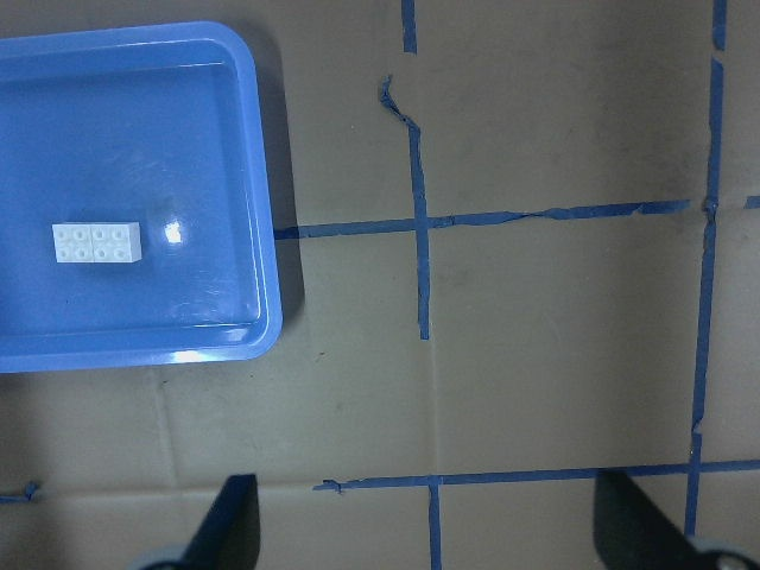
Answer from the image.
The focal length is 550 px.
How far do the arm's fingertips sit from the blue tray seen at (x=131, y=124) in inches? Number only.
16
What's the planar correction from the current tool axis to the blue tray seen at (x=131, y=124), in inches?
left by 9 and up by 6
